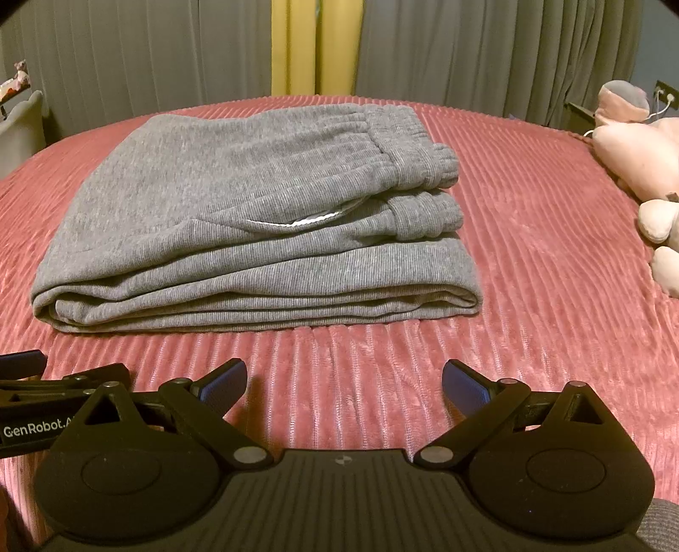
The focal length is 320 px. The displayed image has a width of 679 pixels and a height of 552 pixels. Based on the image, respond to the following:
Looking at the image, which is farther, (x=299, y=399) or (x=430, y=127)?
(x=430, y=127)

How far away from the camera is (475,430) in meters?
0.065

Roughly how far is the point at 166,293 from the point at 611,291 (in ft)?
1.191

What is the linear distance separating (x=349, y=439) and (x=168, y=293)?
135mm

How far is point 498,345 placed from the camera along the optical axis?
19.4 centimetres

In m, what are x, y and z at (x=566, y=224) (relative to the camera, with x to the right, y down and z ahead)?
(0.251, -0.074, 0.288)

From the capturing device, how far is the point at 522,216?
0.290 metres

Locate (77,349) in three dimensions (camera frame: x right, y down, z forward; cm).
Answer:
(-19.9, 4.4, 17.1)

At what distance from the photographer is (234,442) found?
0.062 metres

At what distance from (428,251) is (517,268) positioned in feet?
0.329

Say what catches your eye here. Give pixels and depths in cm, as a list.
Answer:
- yellow strip [316,47]: 98.8 cm
- pink ribbed bedspread [531,255]: 25.0 cm

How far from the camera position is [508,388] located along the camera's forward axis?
0.085 meters

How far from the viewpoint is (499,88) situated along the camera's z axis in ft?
3.400

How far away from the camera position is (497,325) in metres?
0.203

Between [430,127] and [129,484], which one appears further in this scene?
[430,127]

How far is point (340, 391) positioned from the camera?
17.5cm

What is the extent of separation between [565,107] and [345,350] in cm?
161.8

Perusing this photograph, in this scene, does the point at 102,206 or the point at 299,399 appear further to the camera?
the point at 102,206
